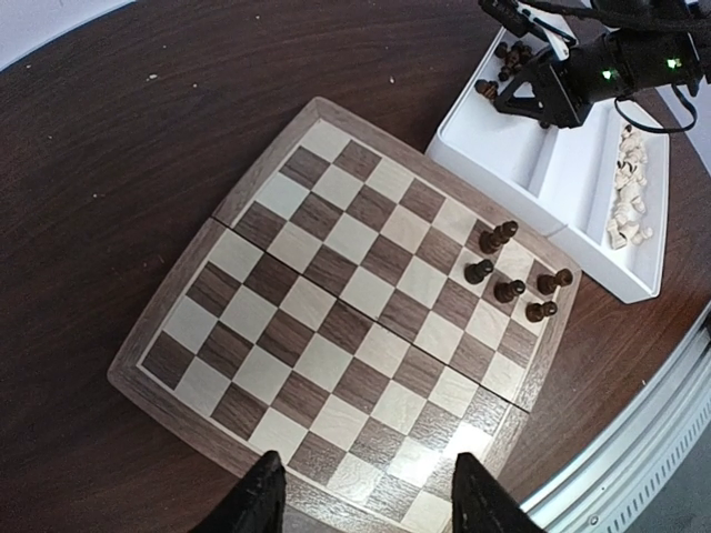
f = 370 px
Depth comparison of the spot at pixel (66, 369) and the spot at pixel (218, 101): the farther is the spot at pixel (218, 101).
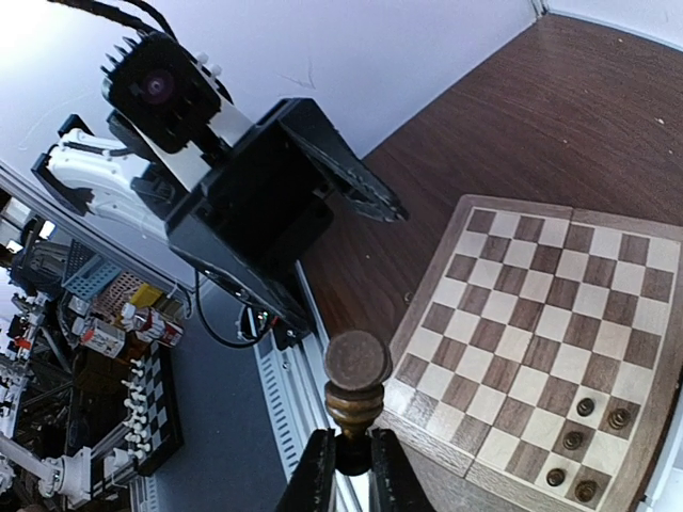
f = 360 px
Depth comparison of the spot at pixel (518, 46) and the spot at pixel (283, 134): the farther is the spot at pixel (518, 46).
